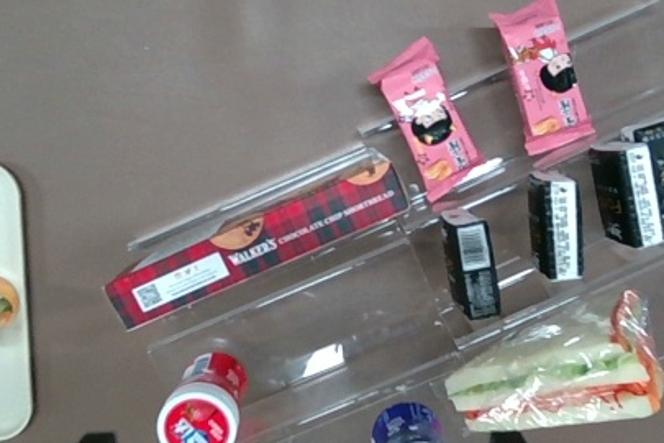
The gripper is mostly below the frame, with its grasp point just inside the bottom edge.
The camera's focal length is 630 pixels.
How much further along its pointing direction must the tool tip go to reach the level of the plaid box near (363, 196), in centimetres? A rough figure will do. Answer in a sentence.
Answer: For the fingertips to be even with the plaid box near (363, 196), the arm must advance 32cm.
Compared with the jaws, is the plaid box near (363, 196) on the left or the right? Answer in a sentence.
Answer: The plaid box near (363, 196) is positioned to the gripper's right.
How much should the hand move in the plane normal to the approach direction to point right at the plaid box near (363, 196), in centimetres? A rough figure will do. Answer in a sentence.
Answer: Aligning the claw with the plaid box near (363, 196) in the end effector's frame takes 2cm right and 3cm up.
